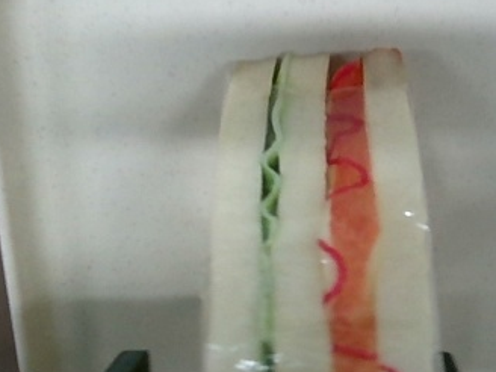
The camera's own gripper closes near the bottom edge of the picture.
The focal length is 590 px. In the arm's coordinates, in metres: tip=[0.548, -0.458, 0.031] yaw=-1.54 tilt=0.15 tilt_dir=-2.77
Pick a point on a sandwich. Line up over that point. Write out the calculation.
Sandwich: pixel (318, 312)
Going straight down, the gripper lands at: (291, 312)
Offset right in the picture ≈ 0.008 m
Offset up in the picture ≈ 0.036 m
Picture right, in the arm's axes = (cos(yaw), sin(yaw)) = (cos(-1.54), sin(-1.54)) = (0.031, -1.000)
Picture up, in the arm's axes = (-sin(yaw), cos(yaw)) = (1.000, 0.031)
Move = offset right × picture right + offset up × picture up = 0.008 × (0.031, -1.000) + 0.036 × (1.000, 0.031) = (0.036, -0.007) m
New position = tip + move = (0.548, -0.458) + (0.036, -0.007) = (0.584, -0.465) m
Distance to move = √(0.036² + (-0.007)²) = 0.037 m
Already lined up (within 0.02 m)? 0.037 ≥ 0.02, so no
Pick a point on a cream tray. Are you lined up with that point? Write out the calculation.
Cream tray: pixel (73, 8)
Going straight down, the gripper lands at: (291, 312)
Offset right in the picture ≈ -0.055 m
Offset up in the picture ≈ 0.097 m
Picture right, in the arm's axes = (cos(yaw), sin(yaw)) = (cos(-1.54), sin(-1.54)) = (0.031, -1.000)
Picture up, in the arm's axes = (-sin(yaw), cos(yaw)) = (1.000, 0.031)
Move = offset right × picture right + offset up × picture up = -0.055 × (0.031, -1.000) + 0.097 × (1.000, 0.031) = (0.095, 0.058) m
New position = tip + move = (0.548, -0.458) + (0.095, 0.058) = (0.643, -0.400) m
Distance to move = √(0.095² + 0.058²) = 0.111 m
Lined up (within 0.02 m)? 0.111 ≥ 0.02, so no
